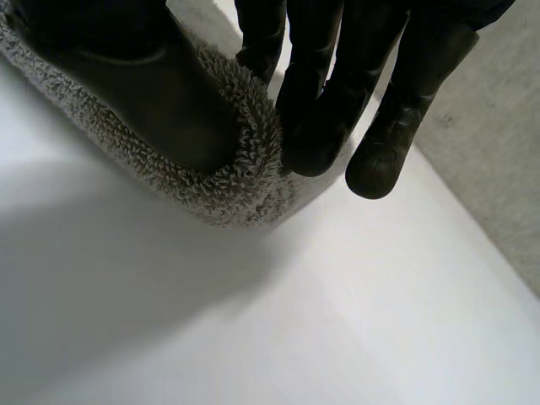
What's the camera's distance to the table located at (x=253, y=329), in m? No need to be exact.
That's 0.15 metres.
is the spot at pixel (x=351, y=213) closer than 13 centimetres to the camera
No
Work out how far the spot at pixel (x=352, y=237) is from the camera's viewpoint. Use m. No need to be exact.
About 0.25 metres from the camera.
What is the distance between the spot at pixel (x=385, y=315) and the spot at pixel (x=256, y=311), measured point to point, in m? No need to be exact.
Roughly 0.11 metres in a straight line.
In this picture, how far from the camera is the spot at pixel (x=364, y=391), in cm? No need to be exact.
17 centimetres.
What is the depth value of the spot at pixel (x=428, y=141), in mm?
Its depth is about 639 millimetres.
